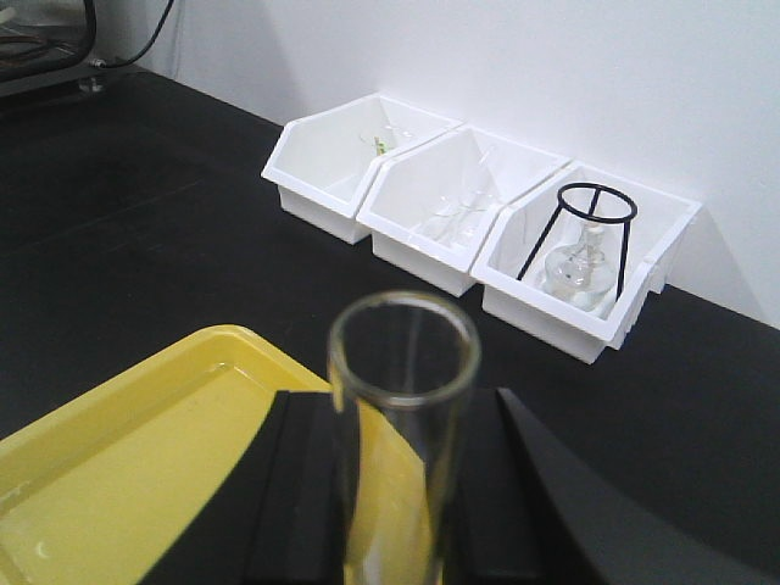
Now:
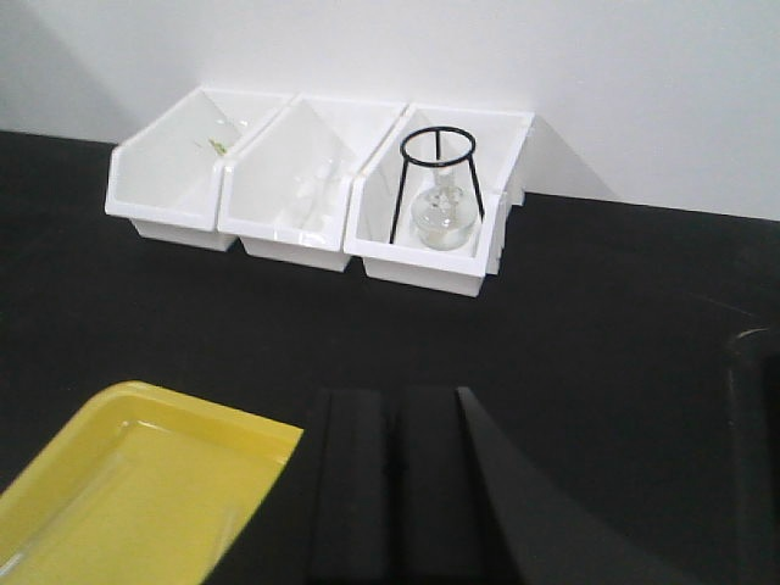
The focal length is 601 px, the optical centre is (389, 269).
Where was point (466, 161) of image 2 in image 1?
[622, 224]
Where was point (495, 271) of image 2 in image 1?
[618, 345]
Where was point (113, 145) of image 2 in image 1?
[280, 127]
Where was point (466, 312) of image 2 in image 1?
[575, 375]
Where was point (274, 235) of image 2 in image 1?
[408, 239]
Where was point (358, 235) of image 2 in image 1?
[489, 264]
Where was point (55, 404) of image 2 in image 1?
[164, 323]
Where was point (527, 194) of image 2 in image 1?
[667, 285]
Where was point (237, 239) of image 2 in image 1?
[369, 234]
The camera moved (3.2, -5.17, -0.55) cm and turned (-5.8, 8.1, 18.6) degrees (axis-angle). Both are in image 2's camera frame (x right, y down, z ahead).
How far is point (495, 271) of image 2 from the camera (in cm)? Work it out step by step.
In image 1: (618, 345)
Lens distortion: small
Without the rotation = (618, 345) rotated by (5.8, -8.1, -18.6) degrees = (528, 223)
Parallax in y = 223 − 271 = -48 px
Pixels from centre = 223 − 269 = -46 px
Depth = (focal length × move down − pixels from centre × move ahead) ÷ parallax = (601 × (-5.17) − (-46) × (-0.55)) ÷ (-48) = (-3107.17 − 25.3) ÷ (-48) = -3132.47 ÷ (-48) = 65.3 cm
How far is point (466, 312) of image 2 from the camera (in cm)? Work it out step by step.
In image 1: (575, 375)
Lens distortion: small
Without the rotation = (575, 375) rotated by (5.8, -8.1, -18.6) degrees = (499, 263)
Parallax in y = 263 − 312 = -49 px
Pixels from centre = 263 − 269 = -6 px
Depth = (focal length × move down − pixels from centre × move ahead) ÷ parallax = (601 × (-5.17) − (-6) × (-0.55)) ÷ (-49) = (-3107.17 − 3.3) ÷ (-49) = -3110.47 ÷ (-49) = 63.5 cm
